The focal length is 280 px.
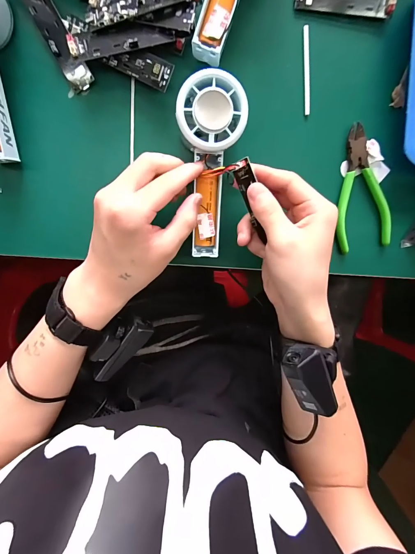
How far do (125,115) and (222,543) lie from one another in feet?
1.211

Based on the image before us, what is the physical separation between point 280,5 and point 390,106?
0.475 ft

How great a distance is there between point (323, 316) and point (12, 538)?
0.281 meters

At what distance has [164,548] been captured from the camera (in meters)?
0.200

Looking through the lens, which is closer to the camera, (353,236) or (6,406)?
(6,406)

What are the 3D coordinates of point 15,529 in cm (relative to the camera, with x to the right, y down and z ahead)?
(-13.3, 17.5, 19.6)

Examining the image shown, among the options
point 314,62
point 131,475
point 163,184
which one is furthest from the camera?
point 314,62

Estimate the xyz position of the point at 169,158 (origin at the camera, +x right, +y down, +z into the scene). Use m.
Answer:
(-0.031, -0.098, 0.235)

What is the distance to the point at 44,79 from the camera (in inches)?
10.63

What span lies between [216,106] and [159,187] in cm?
7.9

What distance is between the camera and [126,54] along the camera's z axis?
0.255 metres

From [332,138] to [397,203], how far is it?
99 mm

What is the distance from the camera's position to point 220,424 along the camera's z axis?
0.301m

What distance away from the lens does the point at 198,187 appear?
0.870 feet

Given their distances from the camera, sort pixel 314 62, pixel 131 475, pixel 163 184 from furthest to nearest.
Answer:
pixel 314 62 > pixel 131 475 > pixel 163 184

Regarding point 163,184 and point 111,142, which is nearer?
point 163,184

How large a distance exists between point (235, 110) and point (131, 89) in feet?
0.372

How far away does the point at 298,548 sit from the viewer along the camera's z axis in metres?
0.198

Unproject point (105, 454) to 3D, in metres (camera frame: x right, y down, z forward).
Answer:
(-0.093, 0.162, 0.259)

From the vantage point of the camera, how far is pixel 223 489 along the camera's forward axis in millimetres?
240

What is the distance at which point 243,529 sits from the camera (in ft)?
0.691

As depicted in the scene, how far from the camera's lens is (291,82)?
28.0 cm

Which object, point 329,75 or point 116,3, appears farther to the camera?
point 329,75
